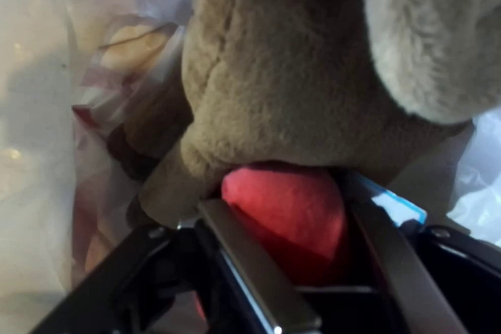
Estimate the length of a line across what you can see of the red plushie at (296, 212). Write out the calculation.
Real size ~ 4.2 cm
Edge pixels: (256, 164), (347, 272)
Size in the image = sqrt((347 - 256)**2 + (272 - 164)**2) = 141 px
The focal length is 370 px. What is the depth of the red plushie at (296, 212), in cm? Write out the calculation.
Distance = focal length * real size / size in the image = 370 * 4.2 / 141 = 11.0 cm
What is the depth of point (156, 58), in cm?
16.8
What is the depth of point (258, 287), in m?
0.084
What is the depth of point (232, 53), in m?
0.092
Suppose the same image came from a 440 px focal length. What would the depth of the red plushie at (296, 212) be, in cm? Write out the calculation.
Distance = focal length * real size / size in the image = 440 * 4.2 / 141 = 13.1 cm
